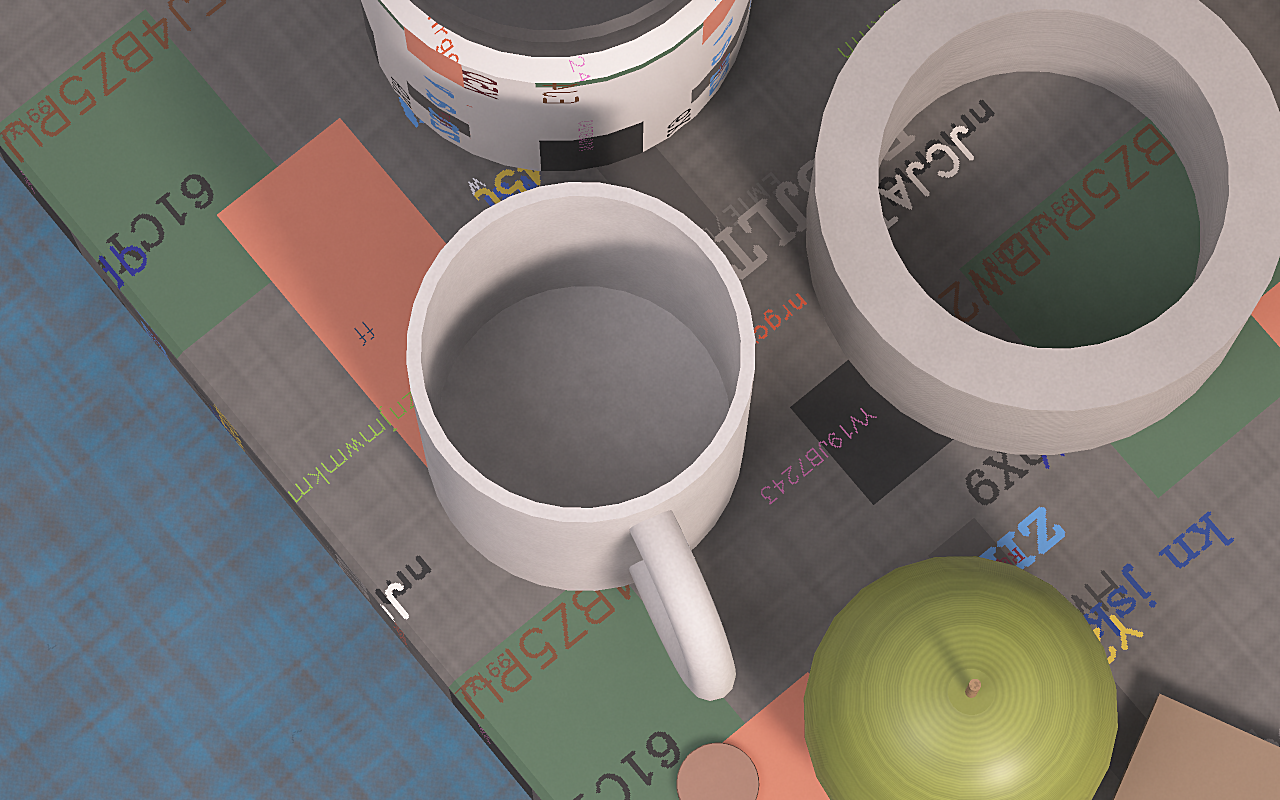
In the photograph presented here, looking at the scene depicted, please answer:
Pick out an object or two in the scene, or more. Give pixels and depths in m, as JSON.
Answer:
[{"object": "mug", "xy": [589, 400], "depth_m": 0.982}]

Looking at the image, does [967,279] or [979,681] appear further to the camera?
[967,279]

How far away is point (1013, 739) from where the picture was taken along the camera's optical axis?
91.0cm

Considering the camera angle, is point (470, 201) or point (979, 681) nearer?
point (979, 681)

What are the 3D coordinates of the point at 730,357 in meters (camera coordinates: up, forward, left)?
(0.009, 0.947, -0.020)

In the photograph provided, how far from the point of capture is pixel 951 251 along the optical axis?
3.261 ft

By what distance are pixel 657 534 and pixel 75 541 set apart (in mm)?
827

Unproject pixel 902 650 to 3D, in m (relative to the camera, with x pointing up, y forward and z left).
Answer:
(-0.052, 0.916, -0.055)

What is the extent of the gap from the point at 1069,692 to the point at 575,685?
118mm

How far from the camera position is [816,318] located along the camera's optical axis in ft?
3.25

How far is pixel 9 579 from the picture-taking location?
169.9 cm

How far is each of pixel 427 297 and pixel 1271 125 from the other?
0.624 ft

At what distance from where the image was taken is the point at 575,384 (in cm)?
98.3

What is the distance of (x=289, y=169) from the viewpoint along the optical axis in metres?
1.00

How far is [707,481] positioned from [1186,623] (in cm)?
12.9

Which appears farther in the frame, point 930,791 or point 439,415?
point 439,415

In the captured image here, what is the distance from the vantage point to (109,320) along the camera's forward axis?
5.644 ft

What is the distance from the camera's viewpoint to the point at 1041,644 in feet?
3.01
